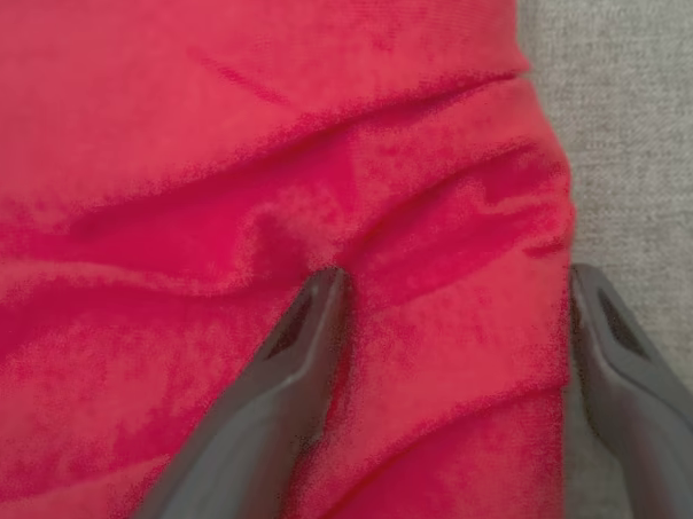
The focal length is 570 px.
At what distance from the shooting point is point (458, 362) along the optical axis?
0.089 metres

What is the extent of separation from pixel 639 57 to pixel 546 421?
8.1cm

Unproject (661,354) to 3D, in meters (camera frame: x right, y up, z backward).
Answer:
(0.052, -0.016, -0.083)

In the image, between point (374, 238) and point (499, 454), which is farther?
point (374, 238)

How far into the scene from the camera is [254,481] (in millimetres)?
74

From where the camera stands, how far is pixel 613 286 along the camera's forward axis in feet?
0.294

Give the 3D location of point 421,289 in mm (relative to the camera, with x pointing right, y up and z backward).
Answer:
(14, -5, -99)

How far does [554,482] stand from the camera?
0.080m

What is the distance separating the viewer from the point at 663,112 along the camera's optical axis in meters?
0.102

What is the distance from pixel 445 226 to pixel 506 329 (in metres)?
0.022

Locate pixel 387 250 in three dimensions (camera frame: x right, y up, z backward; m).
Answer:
(0.008, 0.002, -0.103)

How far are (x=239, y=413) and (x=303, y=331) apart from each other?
1.7 cm

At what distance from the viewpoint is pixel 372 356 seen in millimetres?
97

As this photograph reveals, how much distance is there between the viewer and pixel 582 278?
92 mm

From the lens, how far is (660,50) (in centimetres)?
10.8

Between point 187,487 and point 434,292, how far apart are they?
0.048 meters

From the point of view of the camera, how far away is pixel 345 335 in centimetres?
10.1

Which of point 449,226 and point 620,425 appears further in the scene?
point 449,226

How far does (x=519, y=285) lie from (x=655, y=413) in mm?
31

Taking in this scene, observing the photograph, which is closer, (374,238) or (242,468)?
(242,468)
